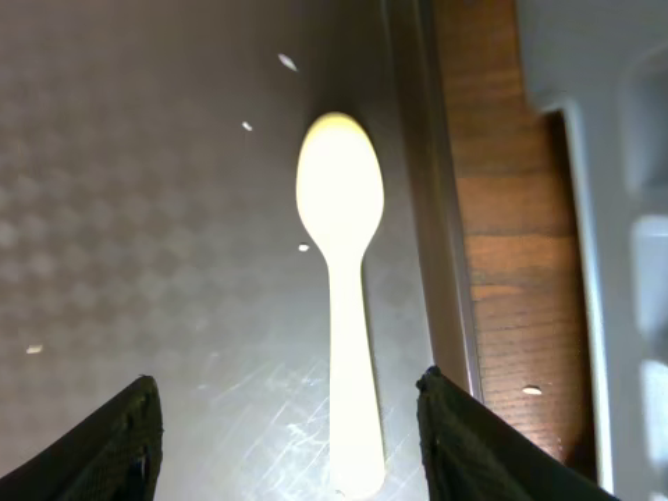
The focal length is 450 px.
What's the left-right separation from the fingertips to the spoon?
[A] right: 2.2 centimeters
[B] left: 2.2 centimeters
A
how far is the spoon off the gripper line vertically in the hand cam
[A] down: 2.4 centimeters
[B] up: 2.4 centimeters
B
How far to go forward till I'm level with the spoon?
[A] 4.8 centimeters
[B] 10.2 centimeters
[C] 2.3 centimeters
B
